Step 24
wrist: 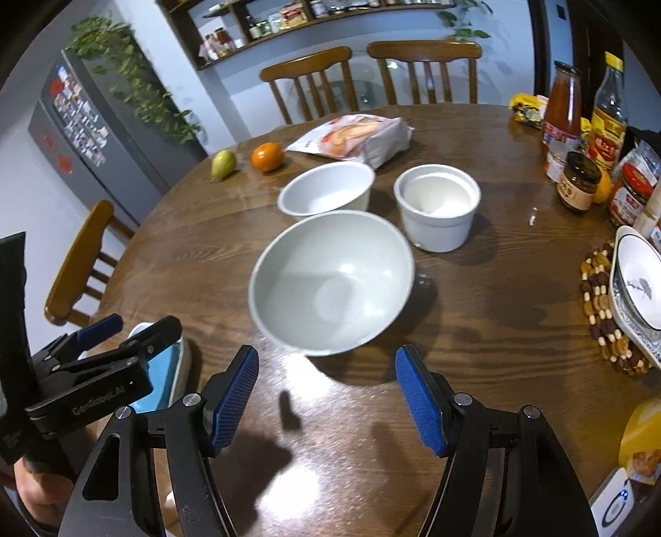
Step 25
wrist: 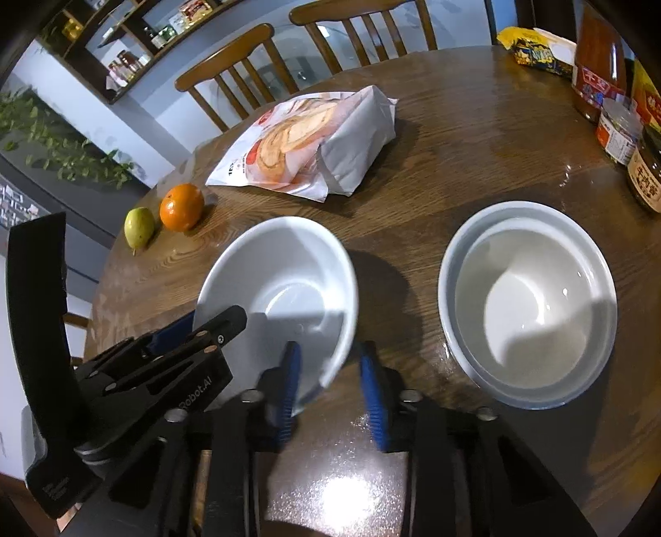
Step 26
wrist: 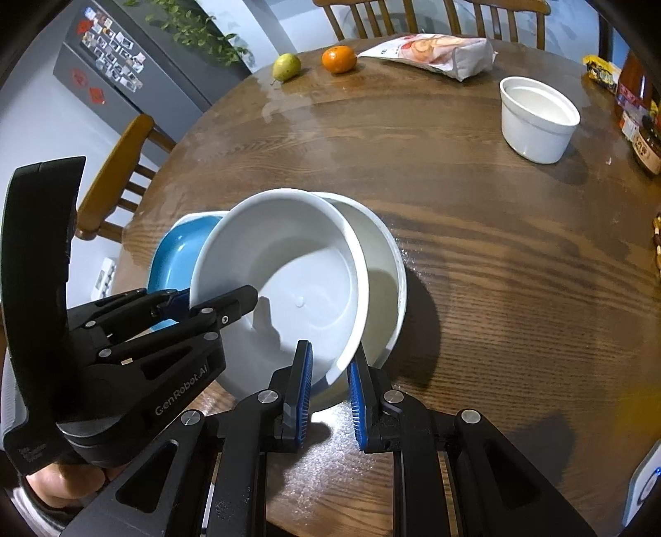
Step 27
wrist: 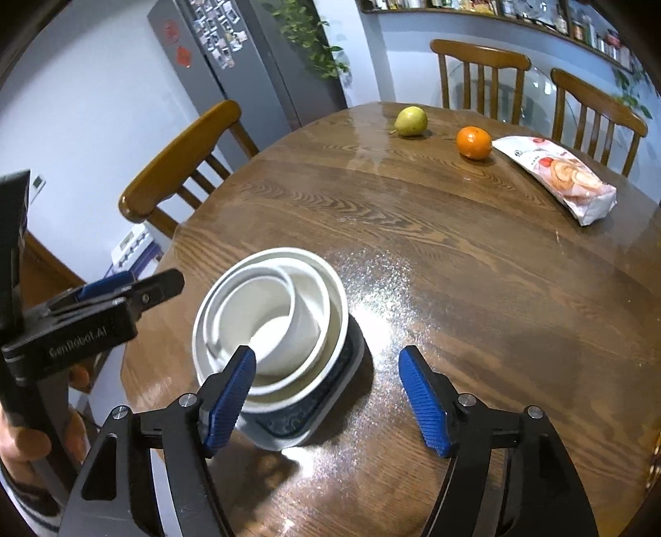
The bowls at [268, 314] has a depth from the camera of 9 inches.
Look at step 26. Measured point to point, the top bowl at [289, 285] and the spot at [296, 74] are 19 inches apart.
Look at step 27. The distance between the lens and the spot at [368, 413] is 8 inches.
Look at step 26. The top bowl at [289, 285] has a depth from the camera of 7 inches.
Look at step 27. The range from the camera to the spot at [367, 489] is 6 inches.
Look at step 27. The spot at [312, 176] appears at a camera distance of 16 inches.
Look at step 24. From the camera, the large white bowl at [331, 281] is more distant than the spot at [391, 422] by 3 inches.
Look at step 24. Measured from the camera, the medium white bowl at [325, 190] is 13 inches away.
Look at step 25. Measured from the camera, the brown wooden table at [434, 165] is 7 inches away.
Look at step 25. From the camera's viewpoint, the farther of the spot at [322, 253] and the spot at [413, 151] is the spot at [413, 151].
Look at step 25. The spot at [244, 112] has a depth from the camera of 33 inches.
